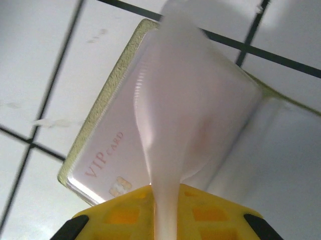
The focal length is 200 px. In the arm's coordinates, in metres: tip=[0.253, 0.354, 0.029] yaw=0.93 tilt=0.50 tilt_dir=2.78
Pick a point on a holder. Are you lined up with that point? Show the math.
Holder: at (103, 99)
Going straight down, the gripper lands at: (169, 182)
Gap right in the image ≈ -0.038 m
Gap up in the image ≈ 0.049 m
Image right, in the arm's axes = (cos(yaw), sin(yaw)) = (cos(0.93), sin(0.93)) = (0.598, 0.802)
Image up, in the arm's axes = (-sin(yaw), cos(yaw)) = (-0.802, 0.598)
Move = gap right · image right + gap up · image up = -0.038 · (0.598, 0.802) + 0.049 · (-0.802, 0.598) = (-0.062, -0.001) m
Goal = tip + move = (0.253, 0.354) + (-0.062, -0.001) = (0.191, 0.353) m
Length of the move = √((-0.062)² + (-0.001)²) = 0.062 m
Lined up (within 0.02 m)? 0.062 ≥ 0.02, so no
